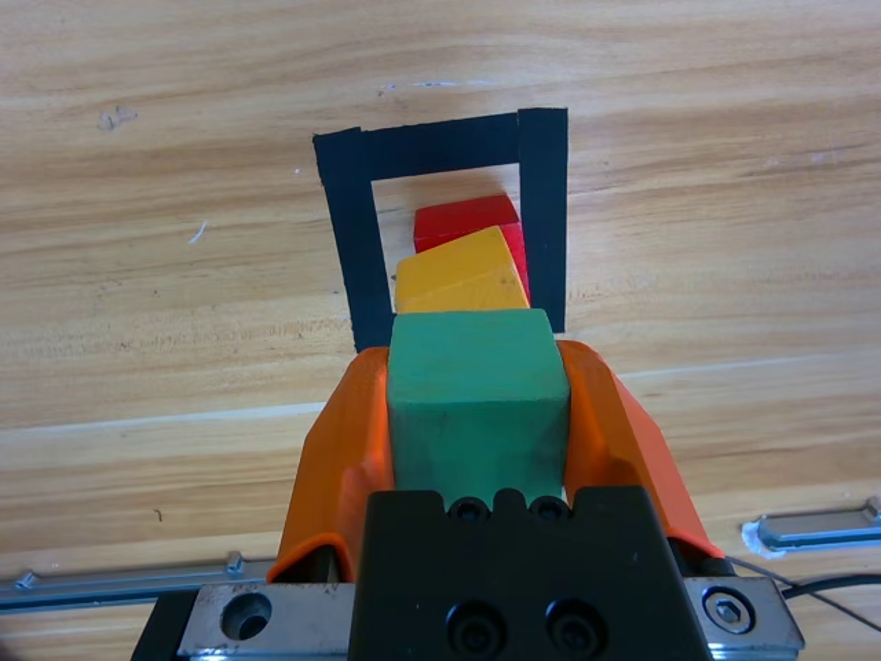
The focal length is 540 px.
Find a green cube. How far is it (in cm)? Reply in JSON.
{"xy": [478, 384], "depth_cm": 12.3}
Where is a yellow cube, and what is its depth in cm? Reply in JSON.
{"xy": [465, 274], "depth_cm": 16.7}
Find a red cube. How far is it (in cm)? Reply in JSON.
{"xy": [442, 223], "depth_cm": 20.9}
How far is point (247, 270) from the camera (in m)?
0.245
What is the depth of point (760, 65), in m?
0.207
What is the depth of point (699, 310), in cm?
25.8
